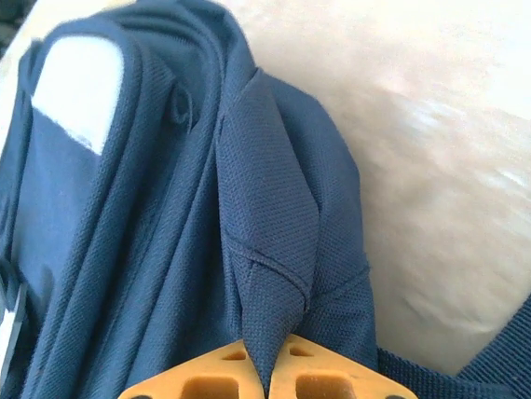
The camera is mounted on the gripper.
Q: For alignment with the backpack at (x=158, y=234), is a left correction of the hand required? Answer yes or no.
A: yes
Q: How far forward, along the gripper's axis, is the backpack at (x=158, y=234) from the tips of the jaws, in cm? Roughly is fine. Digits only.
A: 4
